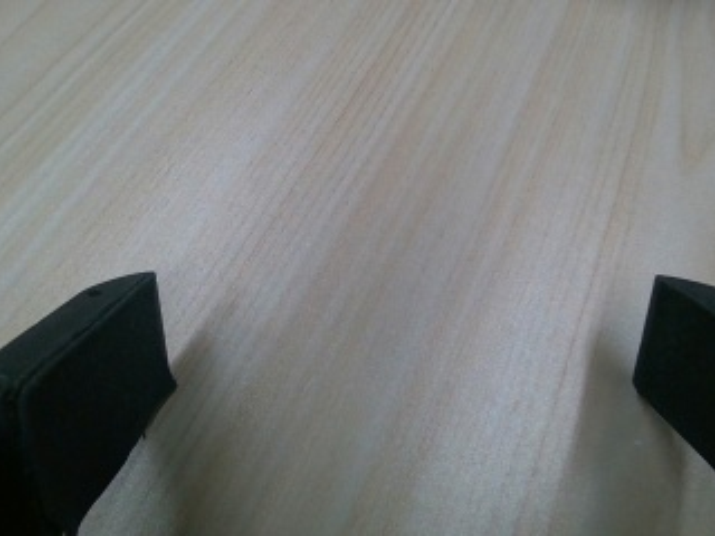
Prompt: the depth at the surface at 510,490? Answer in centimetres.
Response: 8.8 centimetres

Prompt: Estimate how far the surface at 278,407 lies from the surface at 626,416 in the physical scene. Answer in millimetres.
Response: 68 millimetres

